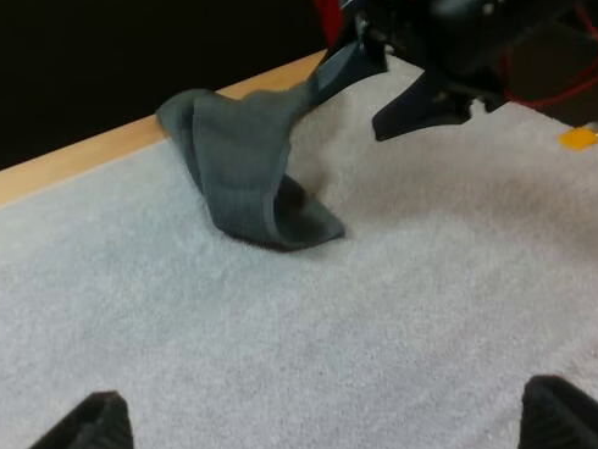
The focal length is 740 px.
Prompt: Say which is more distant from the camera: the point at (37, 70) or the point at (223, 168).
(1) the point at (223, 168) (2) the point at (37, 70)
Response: (2)

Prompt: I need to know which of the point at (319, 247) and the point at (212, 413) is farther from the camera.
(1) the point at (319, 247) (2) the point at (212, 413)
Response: (1)

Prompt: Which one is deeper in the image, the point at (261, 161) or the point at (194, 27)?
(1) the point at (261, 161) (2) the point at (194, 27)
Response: (2)

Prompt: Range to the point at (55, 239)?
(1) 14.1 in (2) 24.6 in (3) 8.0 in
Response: (2)

